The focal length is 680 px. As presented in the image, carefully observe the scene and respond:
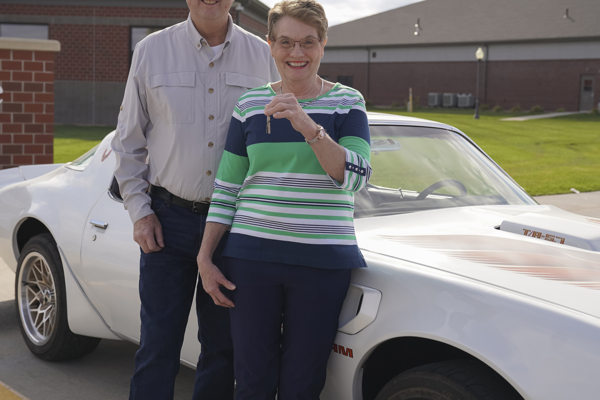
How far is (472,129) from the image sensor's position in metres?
24.0

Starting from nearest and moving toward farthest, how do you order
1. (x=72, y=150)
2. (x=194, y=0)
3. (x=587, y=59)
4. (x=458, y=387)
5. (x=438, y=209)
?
(x=458, y=387) → (x=194, y=0) → (x=438, y=209) → (x=72, y=150) → (x=587, y=59)

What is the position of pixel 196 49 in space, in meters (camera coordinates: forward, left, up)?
(2.77, 0.43, 0.62)

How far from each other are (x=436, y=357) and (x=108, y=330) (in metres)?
1.99

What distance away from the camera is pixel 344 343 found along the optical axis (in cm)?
247

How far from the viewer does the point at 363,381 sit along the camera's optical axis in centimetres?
259

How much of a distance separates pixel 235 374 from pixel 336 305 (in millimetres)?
474

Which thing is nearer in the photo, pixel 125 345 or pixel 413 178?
pixel 413 178

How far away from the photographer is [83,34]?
20.3 m

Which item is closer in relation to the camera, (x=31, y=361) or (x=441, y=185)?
(x=441, y=185)

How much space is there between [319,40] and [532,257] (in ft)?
3.67

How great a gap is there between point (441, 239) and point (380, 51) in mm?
44357

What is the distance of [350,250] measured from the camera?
2375 mm

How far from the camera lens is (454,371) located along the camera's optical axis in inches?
86.0

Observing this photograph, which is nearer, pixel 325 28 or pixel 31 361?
pixel 325 28

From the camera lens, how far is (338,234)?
235 cm

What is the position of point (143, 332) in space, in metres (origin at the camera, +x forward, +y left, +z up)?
(2.83, 0.66, -0.56)

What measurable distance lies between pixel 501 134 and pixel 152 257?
21.0m

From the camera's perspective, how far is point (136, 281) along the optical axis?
3.34 meters

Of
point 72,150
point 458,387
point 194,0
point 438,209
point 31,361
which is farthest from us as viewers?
point 72,150

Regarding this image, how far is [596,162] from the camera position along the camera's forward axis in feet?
52.3

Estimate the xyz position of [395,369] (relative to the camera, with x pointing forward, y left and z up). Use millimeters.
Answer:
(2580, -359, -640)

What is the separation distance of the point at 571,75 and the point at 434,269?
135 feet
